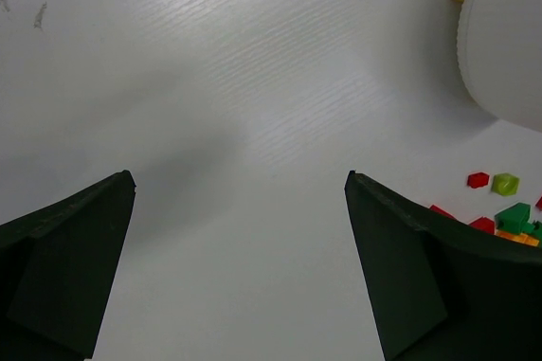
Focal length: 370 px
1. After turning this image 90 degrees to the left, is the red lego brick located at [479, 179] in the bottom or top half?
Top
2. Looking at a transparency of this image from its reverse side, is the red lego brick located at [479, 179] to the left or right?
Left
